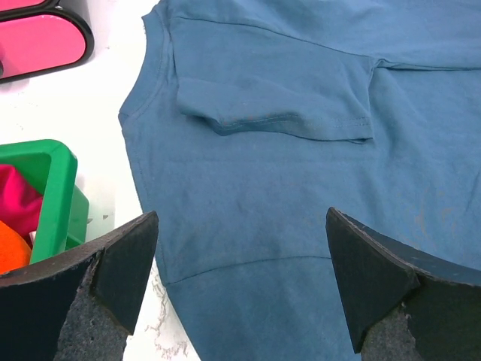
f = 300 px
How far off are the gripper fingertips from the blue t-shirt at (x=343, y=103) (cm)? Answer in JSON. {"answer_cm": 17.6}
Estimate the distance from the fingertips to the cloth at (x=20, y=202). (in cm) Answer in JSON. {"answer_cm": 15.0}
